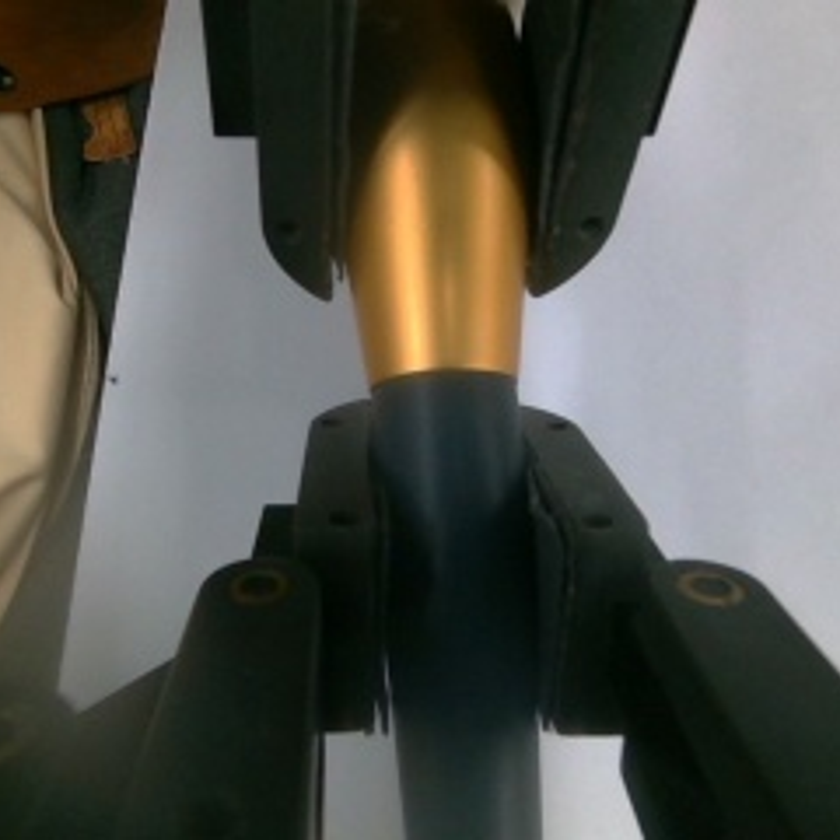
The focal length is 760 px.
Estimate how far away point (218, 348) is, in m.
0.176
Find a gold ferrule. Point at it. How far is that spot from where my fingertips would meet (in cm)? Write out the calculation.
Where the fingertips would meet: at (430, 463), depth ≈ 11.2 cm
Gold ferrule: at (435, 232), depth ≈ 7.8 cm
Ahead = object depth − fingertip depth = 7.8 − 11.2 = -3.4 cm
Right of the fingertips ≈ -0.2 cm
Down from the fingertips ≈ -2.6 cm
Straight-line distance = √(ahead² + right² + down²) = √((-3.4)² + (-0.2)² + (-2.6)²) = 4.3 cm
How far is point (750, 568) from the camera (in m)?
0.156
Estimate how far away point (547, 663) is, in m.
0.075
